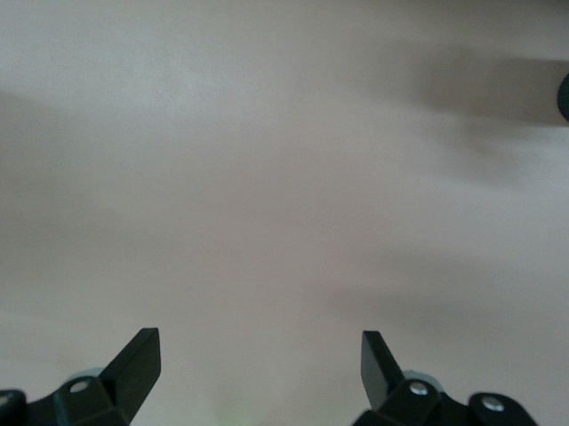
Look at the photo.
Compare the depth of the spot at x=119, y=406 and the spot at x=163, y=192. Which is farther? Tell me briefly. The spot at x=163, y=192.
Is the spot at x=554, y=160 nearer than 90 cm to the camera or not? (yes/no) Yes.
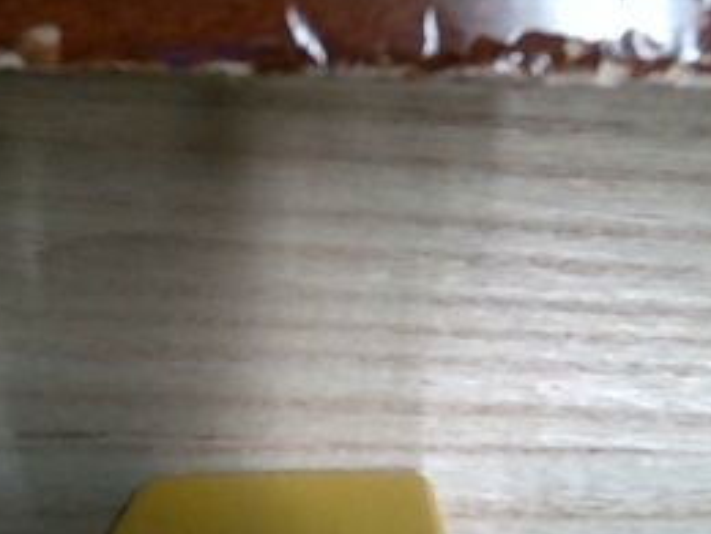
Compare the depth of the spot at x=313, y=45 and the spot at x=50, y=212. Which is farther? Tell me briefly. The spot at x=50, y=212.
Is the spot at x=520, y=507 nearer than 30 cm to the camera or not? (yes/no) Yes.
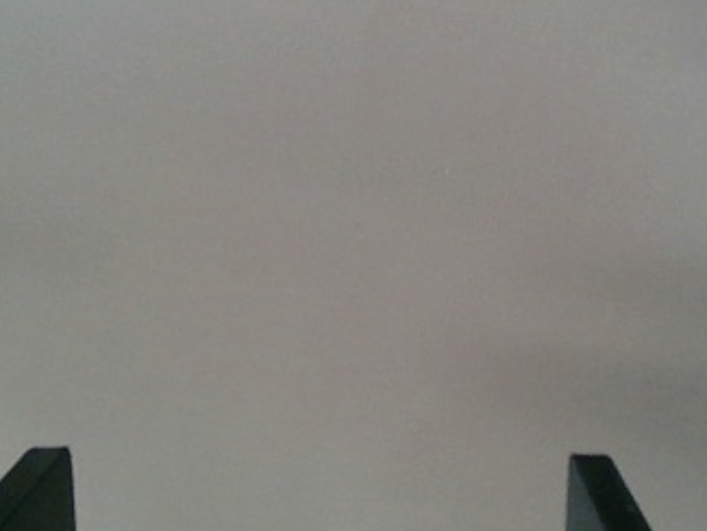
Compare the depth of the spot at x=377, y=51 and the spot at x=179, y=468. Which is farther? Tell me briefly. The spot at x=179, y=468.
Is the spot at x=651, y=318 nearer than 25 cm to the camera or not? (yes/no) No.
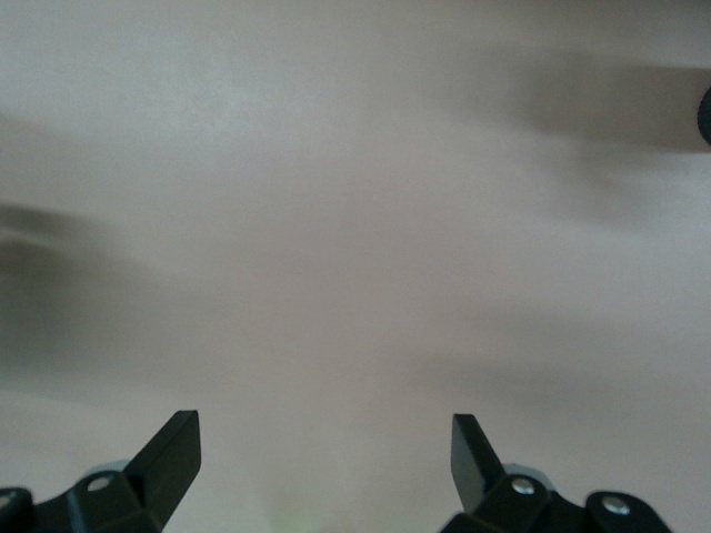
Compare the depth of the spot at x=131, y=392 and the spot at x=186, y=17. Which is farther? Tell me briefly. The spot at x=131, y=392.
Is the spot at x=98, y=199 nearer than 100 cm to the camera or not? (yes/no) Yes.
